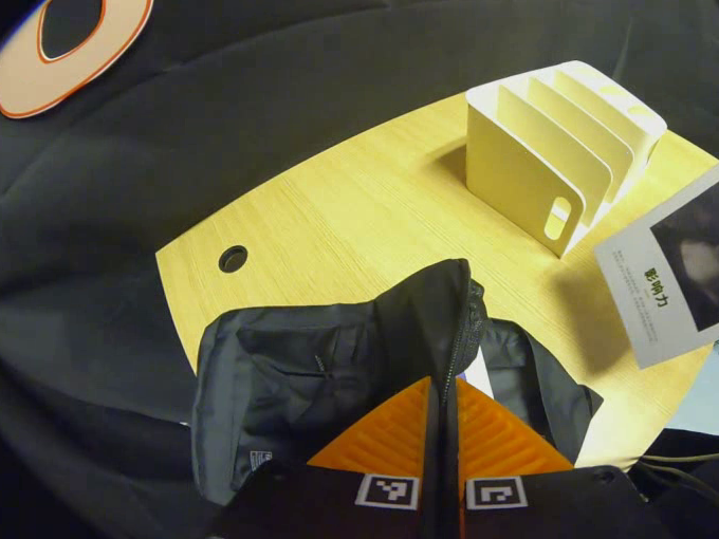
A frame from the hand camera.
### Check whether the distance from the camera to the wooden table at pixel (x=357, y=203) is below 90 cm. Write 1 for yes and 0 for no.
1

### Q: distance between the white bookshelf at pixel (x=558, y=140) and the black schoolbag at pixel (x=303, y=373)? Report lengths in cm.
It comes to 48.4 cm.

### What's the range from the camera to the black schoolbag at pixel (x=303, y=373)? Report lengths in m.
About 0.360 m.

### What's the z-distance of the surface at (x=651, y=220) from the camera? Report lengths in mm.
Roughly 258 mm from the viewpoint.

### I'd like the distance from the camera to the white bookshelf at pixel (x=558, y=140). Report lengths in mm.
Depth: 386 mm.

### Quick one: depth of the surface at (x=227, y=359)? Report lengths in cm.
Roughly 36.2 cm from the viewpoint.

